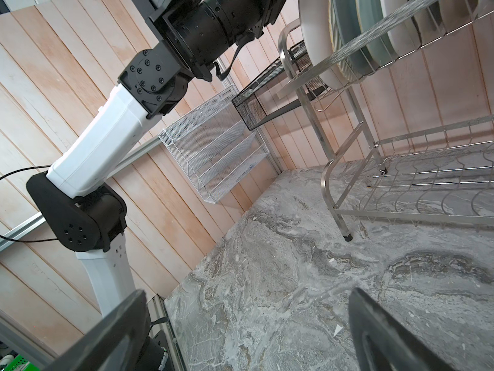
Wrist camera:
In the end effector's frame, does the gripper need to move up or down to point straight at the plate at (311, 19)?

Up.

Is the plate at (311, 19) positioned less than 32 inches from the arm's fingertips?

Yep.

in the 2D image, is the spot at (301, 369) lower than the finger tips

Yep.

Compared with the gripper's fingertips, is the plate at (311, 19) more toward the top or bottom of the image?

Top.

